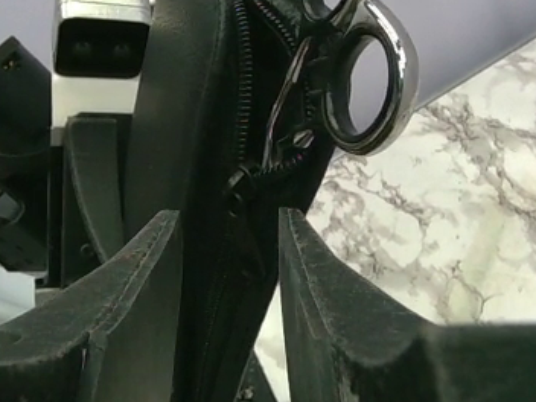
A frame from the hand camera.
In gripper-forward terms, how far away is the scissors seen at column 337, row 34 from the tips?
Approx. 0.015 m.
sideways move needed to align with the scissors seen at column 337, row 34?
Right: 0.024 m.
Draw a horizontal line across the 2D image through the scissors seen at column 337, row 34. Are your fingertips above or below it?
Below.
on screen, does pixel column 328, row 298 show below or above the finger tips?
Below.
